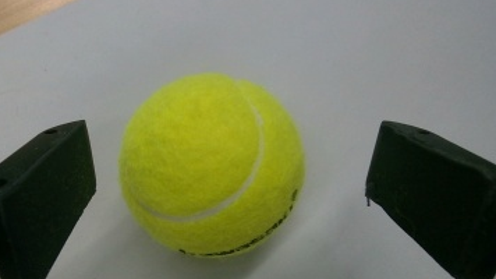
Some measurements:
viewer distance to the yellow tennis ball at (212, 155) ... 81mm
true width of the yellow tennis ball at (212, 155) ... 57mm
